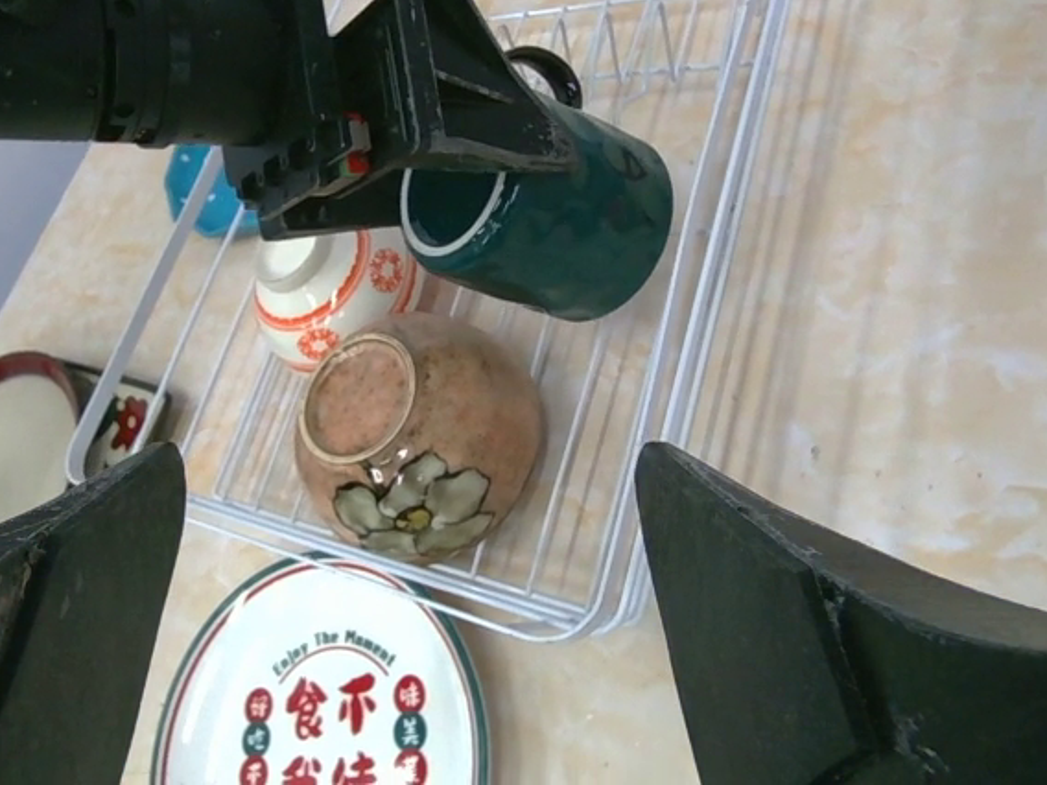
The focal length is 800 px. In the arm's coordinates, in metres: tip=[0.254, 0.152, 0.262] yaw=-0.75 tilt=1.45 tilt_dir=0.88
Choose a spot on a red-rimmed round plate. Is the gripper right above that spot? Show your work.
Red-rimmed round plate: pixel (325, 691)
Where the gripper would land: (705, 676)
Gap right in the image ≈ -0.191 m
Gap up in the image ≈ 0.010 m
Image right, in the arm's axes = (cos(yaw), sin(yaw)) = (cos(-0.75), sin(-0.75)) = (0.732, -0.682)
Image up, in the arm's axes = (-sin(yaw), cos(yaw)) = (0.682, 0.732)
Move = gap right × image right + gap up × image up = -0.191 × (0.732, -0.682) + 0.010 × (0.682, 0.732) = (-0.133, 0.138) m
Target = tip + move = (0.254, 0.152) + (-0.133, 0.138) = (0.121, 0.290) m
Distance to move = √((-0.133)² + 0.138²) = 0.192 m
Lined up (within 0.02 m)? 0.192 ≥ 0.02, so no
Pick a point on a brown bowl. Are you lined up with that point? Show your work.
Brown bowl: pixel (417, 426)
Where the gripper would land: (705, 676)
Gap right in the image ≈ -0.088 m
Gap up in the image ≈ 0.099 m
Image right, in the arm's axes = (cos(yaw), sin(yaw)) = (cos(-0.75), sin(-0.75)) = (0.732, -0.682)
Image up, in the arm's axes = (-sin(yaw), cos(yaw)) = (0.682, 0.732)
Move = gap right × image right + gap up × image up = -0.088 × (0.732, -0.682) + 0.099 × (0.682, 0.732) = (0.003, 0.132) m
Target = tip + move = (0.254, 0.152) + (0.003, 0.132) = (0.257, 0.284) m
Distance to move = √(0.003² + 0.132²) = 0.132 m
Lined up (within 0.02 m)? 0.132 ≥ 0.02, so no
